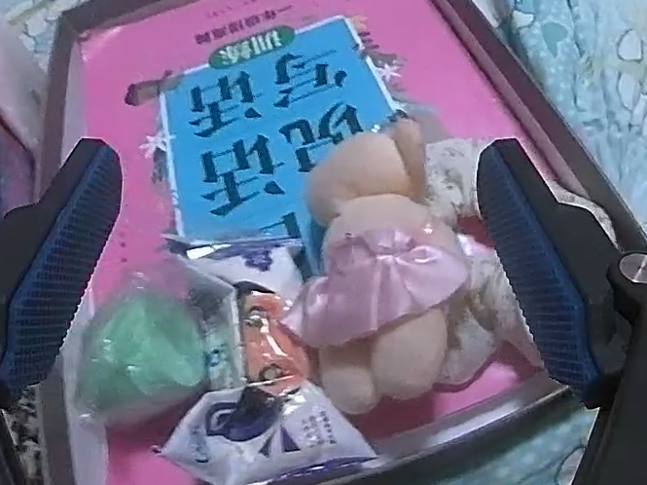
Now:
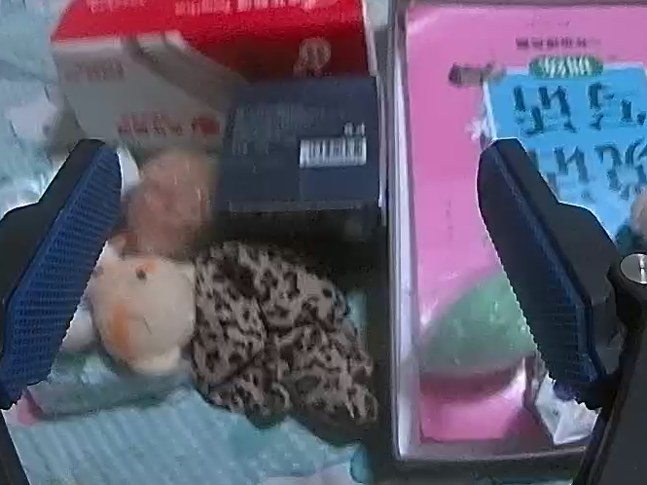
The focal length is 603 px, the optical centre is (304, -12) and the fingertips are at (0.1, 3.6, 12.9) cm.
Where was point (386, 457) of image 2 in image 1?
out of view
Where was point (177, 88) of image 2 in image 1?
out of view
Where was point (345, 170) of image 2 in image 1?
out of view
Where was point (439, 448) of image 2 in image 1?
out of view
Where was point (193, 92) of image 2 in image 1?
out of view
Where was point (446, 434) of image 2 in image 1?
out of view
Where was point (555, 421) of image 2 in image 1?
[209, 468]
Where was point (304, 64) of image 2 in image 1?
out of view
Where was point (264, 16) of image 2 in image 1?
out of view
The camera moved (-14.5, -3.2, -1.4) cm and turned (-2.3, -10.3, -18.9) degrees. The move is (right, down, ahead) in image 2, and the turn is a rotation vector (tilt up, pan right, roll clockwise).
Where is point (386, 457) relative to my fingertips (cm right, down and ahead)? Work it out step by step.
In image 1: out of view, so can't triangulate
Depth by eye ≈ 19.3 cm
Right of the camera ≈ 3.4 cm
Down from the camera ≈ 19.5 cm
From the fingertips = (right, down, depth) - fingertips = (3.4, 19.5, 19.3) - (0.1, 3.6, 12.9) = (3.3, 15.9, 6.4) cm
Between the fingers? no
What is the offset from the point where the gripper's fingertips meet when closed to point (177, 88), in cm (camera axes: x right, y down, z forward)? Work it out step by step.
In image 1: out of view, so can't triangulate
Depth by eye ≈ 31.7 cm
Right of the camera ≈ -6.9 cm
Down from the camera ≈ 5.3 cm
From the fingertips = (right, down, depth) - fingertips = (-6.9, 5.3, 31.7) - (0.1, 3.6, 12.9) = (-7.0, 1.7, 18.8) cm
Between the fingers? no
